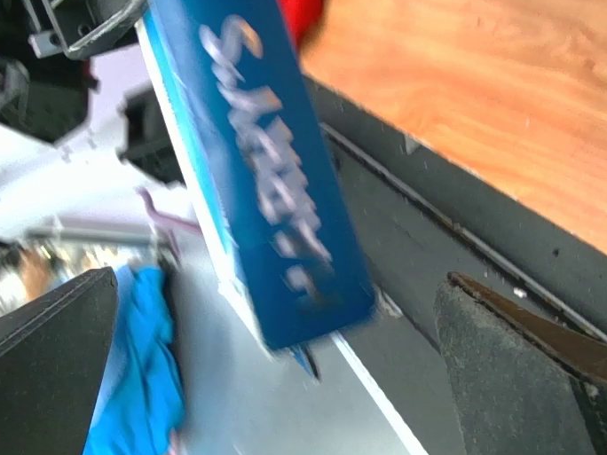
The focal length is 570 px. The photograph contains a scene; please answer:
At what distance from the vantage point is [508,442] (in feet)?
0.34

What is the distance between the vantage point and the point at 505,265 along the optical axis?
0.32 meters

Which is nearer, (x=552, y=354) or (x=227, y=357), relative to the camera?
(x=552, y=354)

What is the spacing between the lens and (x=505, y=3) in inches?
12.88

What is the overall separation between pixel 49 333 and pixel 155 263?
792 millimetres

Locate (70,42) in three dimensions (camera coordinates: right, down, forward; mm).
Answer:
(-105, -83, 249)

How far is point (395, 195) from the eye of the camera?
1.313 feet

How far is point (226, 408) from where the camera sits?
2.037ft

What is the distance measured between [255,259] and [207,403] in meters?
0.58

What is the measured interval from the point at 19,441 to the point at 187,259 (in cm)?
69.9

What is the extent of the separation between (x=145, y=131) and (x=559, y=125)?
318 millimetres

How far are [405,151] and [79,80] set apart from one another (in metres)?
0.23

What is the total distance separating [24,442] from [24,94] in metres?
0.33

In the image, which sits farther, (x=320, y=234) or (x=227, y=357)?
(x=227, y=357)

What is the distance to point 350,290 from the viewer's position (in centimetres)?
14.6

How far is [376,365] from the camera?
15.40 inches

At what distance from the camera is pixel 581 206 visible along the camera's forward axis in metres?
0.27

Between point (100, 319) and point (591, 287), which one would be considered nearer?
point (100, 319)

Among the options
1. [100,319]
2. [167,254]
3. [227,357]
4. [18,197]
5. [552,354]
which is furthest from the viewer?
[167,254]

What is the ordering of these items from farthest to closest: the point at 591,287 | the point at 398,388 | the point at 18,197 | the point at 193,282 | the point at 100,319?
the point at 193,282
the point at 18,197
the point at 398,388
the point at 591,287
the point at 100,319

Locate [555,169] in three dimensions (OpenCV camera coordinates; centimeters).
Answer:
(12.4, -2.9, 28.9)

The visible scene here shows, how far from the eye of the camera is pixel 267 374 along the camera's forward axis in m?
0.54

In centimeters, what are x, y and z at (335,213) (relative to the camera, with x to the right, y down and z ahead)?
(0.8, -0.4, 14.6)
